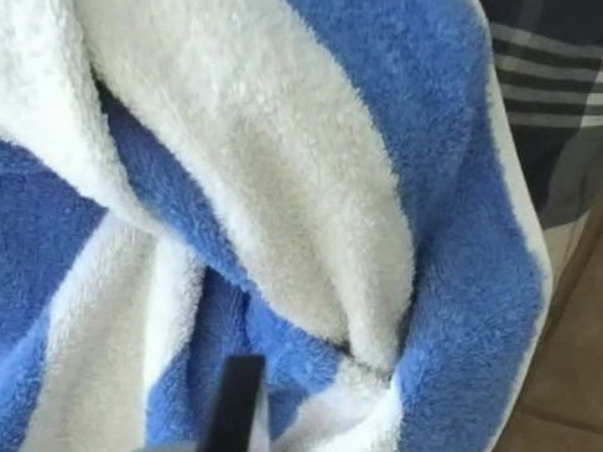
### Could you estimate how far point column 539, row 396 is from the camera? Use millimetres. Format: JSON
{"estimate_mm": 1134}

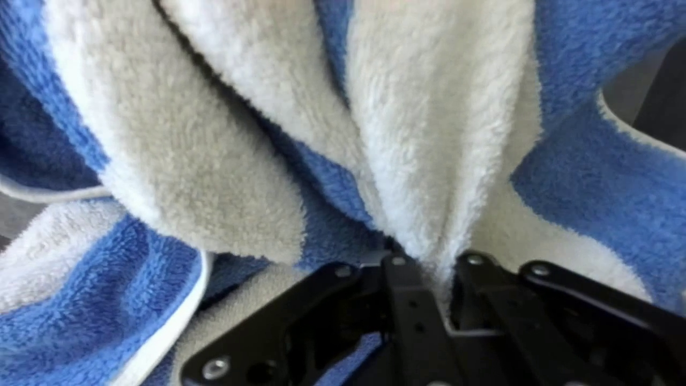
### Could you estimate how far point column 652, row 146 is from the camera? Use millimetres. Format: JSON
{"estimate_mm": 167}

